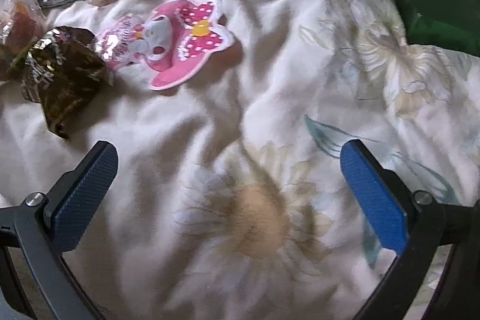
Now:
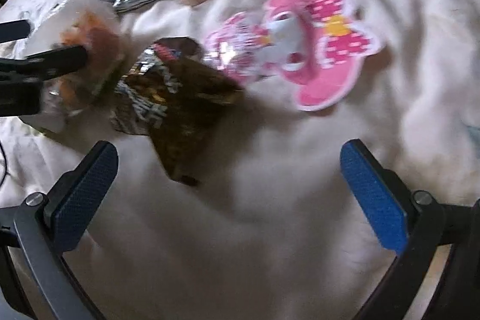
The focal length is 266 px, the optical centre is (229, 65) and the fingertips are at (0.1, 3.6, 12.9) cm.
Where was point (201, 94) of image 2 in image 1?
[78, 68]
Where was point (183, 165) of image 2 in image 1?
[59, 122]
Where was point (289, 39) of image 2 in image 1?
[156, 35]
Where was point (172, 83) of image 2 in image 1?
[59, 57]
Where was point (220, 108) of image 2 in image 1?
[92, 82]
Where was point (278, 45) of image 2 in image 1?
[147, 39]
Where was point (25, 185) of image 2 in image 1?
out of view
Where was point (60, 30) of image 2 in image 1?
out of view
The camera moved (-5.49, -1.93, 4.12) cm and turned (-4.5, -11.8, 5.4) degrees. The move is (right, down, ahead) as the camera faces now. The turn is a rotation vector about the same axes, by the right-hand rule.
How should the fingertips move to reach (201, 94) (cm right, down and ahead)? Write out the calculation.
In image 1: (78, 68)
Lens distortion: too large to triangulate
Depth ≈ 14.2 cm
Right of the camera = (x - centre x) × depth / focal length = (201 - 229) × 14.2 / 266 = -1.5 cm
Down from the camera = (y - centre y) × depth / focal length = (94 - 65) × 14.2 / 266 = 1.5 cm
From the fingertips = (right, down, depth) - fingertips = (-1.5, 1.5, 14.2) - (0.1, 3.6, 12.9) = (-1.6, -2.1, 1.3) cm
Would closing now pinch that exact spot? no
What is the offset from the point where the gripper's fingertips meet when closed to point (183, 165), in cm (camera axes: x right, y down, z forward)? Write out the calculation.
In image 1: (59, 122)
Lens distortion: too large to triangulate
Depth ≈ 13.7 cm
Right of the camera ≈ -2.5 cm
Down from the camera ≈ 5.5 cm
From the fingertips = (right, down, depth) - fingertips = (-2.5, 5.5, 13.7) - (0.1, 3.6, 12.9) = (-2.6, 1.9, 0.8) cm
Would closing now pinch that exact spot? no
